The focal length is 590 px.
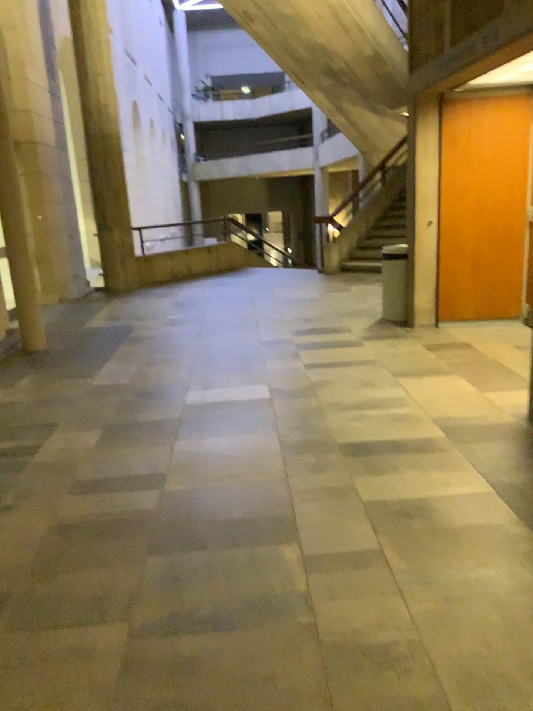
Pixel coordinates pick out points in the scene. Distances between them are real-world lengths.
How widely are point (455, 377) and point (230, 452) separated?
191cm

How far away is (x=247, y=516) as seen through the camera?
2.53m

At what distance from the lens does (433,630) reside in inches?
71.5

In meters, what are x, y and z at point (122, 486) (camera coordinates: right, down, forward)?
(-0.70, 0.67, 2.87)

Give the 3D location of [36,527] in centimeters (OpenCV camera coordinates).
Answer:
(-99, 78, 255)

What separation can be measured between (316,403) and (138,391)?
1.33m

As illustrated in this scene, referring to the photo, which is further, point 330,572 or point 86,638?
point 330,572

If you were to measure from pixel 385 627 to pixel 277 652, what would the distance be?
1.14 ft

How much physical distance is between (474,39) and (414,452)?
2693mm

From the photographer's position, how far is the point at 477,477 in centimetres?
275

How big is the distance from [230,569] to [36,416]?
223cm

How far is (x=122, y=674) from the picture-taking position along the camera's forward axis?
1712 mm

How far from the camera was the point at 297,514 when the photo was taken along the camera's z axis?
2531 millimetres

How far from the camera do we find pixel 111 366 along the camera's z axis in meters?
4.98

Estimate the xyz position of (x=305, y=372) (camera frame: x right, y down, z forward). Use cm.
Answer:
(30, 19, 449)

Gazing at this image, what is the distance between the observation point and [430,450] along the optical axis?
308cm

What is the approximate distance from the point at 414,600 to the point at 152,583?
0.91 metres

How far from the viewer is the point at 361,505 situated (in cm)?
257

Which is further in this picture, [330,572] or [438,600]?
[330,572]

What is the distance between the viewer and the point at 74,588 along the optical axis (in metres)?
2.12

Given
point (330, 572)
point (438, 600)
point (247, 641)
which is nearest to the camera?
point (247, 641)

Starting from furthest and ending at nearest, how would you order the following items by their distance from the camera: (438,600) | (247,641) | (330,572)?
(330,572), (438,600), (247,641)
